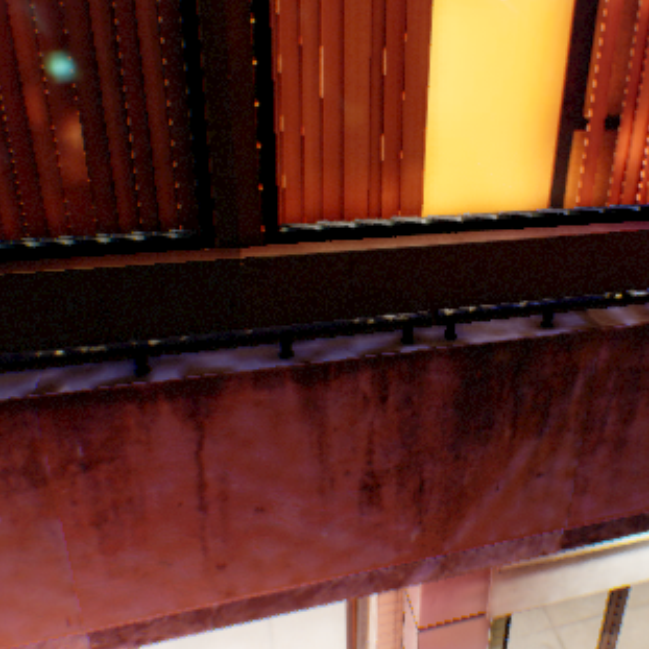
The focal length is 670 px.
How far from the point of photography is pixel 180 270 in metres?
3.59

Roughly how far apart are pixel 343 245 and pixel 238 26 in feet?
4.07

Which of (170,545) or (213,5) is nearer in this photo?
(170,545)

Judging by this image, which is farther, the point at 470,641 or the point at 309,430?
the point at 470,641

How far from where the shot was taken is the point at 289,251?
144 inches

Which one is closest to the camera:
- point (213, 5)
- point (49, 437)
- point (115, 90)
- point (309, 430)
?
point (49, 437)

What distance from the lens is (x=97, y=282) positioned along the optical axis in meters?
3.56

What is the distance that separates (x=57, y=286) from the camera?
3539mm

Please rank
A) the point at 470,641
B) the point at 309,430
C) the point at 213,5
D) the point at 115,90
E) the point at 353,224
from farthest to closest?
the point at 470,641, the point at 353,224, the point at 115,90, the point at 213,5, the point at 309,430

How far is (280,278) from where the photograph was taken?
3.69m

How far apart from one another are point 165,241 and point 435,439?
1.82m

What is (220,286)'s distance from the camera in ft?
12.0

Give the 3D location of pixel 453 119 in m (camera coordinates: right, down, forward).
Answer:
(0.82, -1.30, 4.03)

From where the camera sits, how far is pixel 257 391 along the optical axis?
2418 millimetres

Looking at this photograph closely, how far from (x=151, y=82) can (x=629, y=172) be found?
294cm

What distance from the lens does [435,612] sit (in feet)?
15.2

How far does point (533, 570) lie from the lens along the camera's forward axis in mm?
4558

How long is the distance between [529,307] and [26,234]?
2665 millimetres

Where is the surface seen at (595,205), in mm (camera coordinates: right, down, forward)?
(1946, -855, 4473)

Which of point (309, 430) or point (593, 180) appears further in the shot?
point (593, 180)

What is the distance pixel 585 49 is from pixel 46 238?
3.35 m

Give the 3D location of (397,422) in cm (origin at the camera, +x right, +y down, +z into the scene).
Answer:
(29, 36, 259)

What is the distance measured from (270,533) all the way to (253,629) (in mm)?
5702
